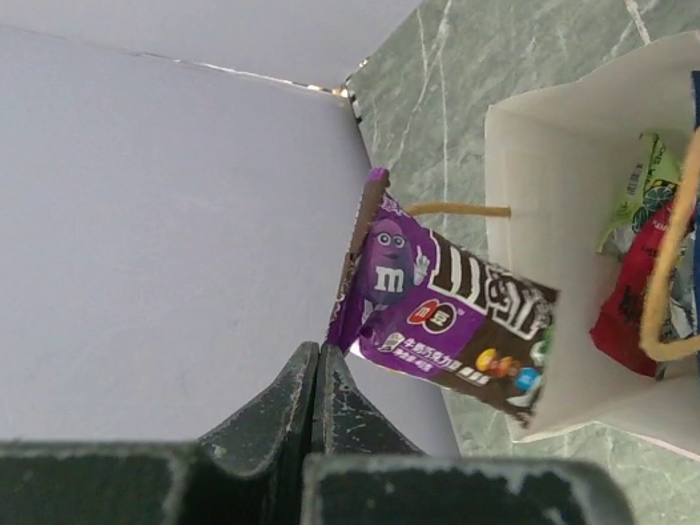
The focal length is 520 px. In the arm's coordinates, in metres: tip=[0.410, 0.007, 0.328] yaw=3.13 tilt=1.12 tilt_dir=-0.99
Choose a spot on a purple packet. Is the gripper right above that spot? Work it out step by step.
Purple packet: at (429, 312)
Where the gripper would land: (386, 350)
Error right in the image ≈ 0.007 m
Error up in the image ≈ 0.011 m
Image right, in the arm's axes = (cos(yaw), sin(yaw)) = (cos(3.13), sin(3.13)) = (-1.000, 0.012)
Image up, in the arm's axes = (-sin(yaw), cos(yaw)) = (-0.012, -1.000)
Move = error right * image right + error up * image up = 0.007 * (-1.000, 0.012) + 0.011 * (-0.012, -1.000) = (-0.007, -0.011) m
Target = tip + move = (0.410, 0.007) + (-0.007, -0.011) = (0.403, -0.004) m
Length of the move = sqrt((-0.007)^2 + (-0.011)^2) = 0.013 m
Lined up (within 0.02 m)? 0.013 < 0.02, so yes
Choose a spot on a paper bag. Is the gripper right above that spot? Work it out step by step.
Paper bag: at (562, 143)
Where the gripper would land: (386, 350)
Error right in the image ≈ -0.024 m, after correcting for the viewing angle (in raw pixels, the point is right of the landing spot)
Error up in the image ≈ 0.093 m
Image right, in the arm's axes = (cos(yaw), sin(yaw)) = (cos(3.13), sin(3.13)) = (-1.000, 0.012)
Image up, in the arm's axes = (-sin(yaw), cos(yaw)) = (-0.012, -1.000)
Move = error right * image right + error up * image up = -0.024 * (-1.000, 0.012) + 0.093 * (-0.012, -1.000) = (0.023, -0.093) m
Target = tip + move = (0.410, 0.007) + (0.023, -0.093) = (0.433, -0.086) m
Length of the move = sqrt(0.023^2 + (-0.093)^2) = 0.096 m
Lined up (within 0.02 m)? 0.096 >= 0.02, so no
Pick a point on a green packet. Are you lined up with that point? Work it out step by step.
Green packet: at (654, 180)
Where the gripper would land: (386, 350)
Error right in the image ≈ -0.005 m, after correcting for the viewing angle (in raw pixels, the point is right of the landing spot)
Error up in the image ≈ 0.079 m
Image right, in the arm's axes = (cos(yaw), sin(yaw)) = (cos(3.13), sin(3.13)) = (-1.000, 0.012)
Image up, in the arm's axes = (-sin(yaw), cos(yaw)) = (-0.012, -1.000)
Move = error right * image right + error up * image up = -0.005 * (-1.000, 0.012) + 0.079 * (-0.012, -1.000) = (0.004, -0.079) m
Target = tip + move = (0.410, 0.007) + (0.004, -0.079) = (0.414, -0.072) m
Length of the move = sqrt(0.004^2 + (-0.079)^2) = 0.079 m
Lined up (within 0.02 m)? 0.079 >= 0.02, so no
